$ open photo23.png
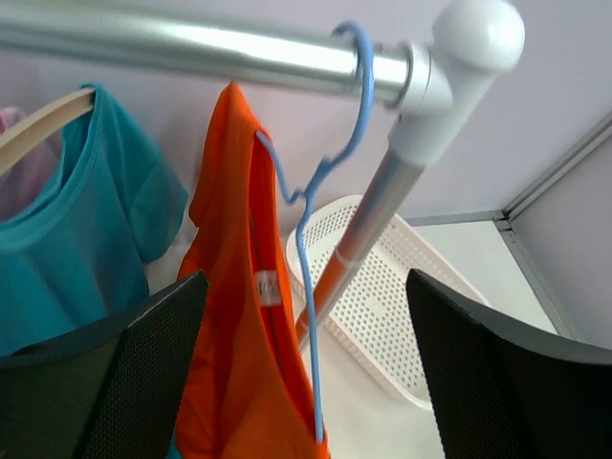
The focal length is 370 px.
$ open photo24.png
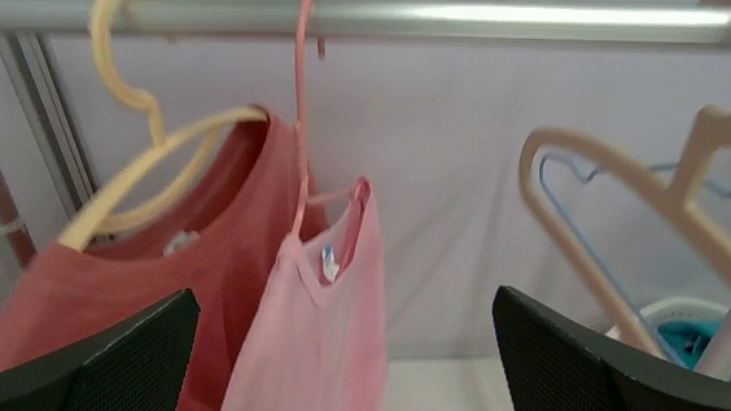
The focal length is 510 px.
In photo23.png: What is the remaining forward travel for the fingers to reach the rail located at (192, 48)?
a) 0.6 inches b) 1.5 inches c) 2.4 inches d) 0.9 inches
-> b)
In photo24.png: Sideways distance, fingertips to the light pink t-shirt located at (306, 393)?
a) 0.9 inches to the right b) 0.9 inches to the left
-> b)
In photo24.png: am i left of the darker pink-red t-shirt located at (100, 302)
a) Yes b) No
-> b)
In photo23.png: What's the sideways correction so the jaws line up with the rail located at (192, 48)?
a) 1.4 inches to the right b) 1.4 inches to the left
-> b)
